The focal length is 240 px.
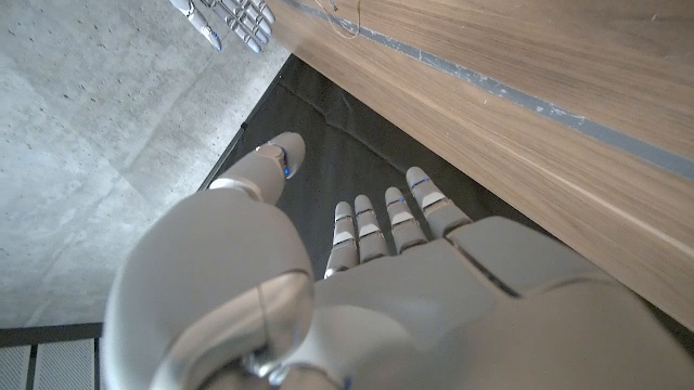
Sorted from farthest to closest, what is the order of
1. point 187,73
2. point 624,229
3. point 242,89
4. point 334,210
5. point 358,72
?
point 242,89 → point 187,73 → point 334,210 → point 358,72 → point 624,229

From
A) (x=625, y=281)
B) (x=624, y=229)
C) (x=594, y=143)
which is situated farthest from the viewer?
(x=625, y=281)

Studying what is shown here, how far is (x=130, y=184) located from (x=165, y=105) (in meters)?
0.33

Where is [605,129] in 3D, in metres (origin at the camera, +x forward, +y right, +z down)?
(0.202, 0.221, -0.055)

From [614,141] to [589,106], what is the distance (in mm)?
37

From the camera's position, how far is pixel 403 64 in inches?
14.43

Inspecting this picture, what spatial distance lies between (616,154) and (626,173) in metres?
0.03

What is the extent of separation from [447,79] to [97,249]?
140.8 cm

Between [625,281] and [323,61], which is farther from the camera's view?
[323,61]

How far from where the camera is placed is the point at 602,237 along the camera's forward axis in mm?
315

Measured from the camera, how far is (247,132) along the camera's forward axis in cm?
96.4

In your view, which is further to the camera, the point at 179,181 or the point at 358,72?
the point at 179,181

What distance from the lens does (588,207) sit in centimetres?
29.1

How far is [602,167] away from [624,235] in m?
0.11

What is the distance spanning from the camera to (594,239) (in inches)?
13.02

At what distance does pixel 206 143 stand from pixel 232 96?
0.707 ft

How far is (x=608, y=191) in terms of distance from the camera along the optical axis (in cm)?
24.8

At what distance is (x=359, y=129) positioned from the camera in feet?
2.18

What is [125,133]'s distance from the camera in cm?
85.3

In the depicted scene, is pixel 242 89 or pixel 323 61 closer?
pixel 323 61

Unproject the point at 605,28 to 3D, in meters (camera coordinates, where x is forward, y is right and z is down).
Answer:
(0.152, 0.167, -0.100)

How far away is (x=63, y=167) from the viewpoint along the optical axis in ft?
2.65

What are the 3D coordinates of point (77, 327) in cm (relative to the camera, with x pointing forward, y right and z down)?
(109.9, -120.3, 52.9)
